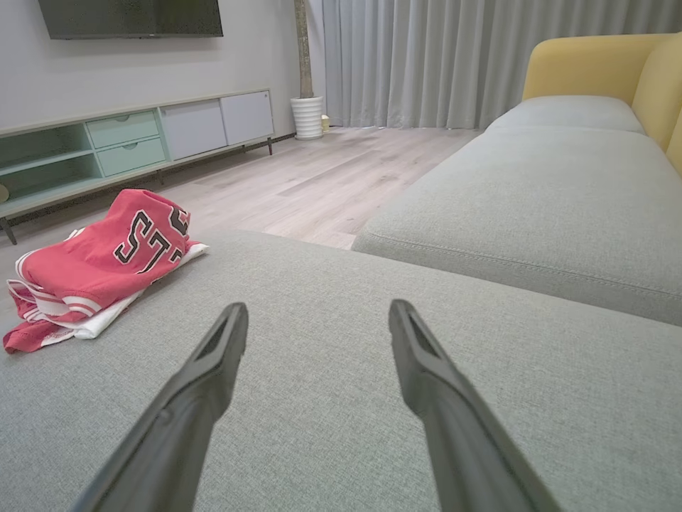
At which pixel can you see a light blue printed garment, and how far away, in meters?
I can't tell, because I don't see any light blue printed garment.
which is deeper the surface at (1, 140) or the surface at (301, 63)
the surface at (301, 63)
Has the jersey got more than 0.2 m of space between it and the camera?
yes
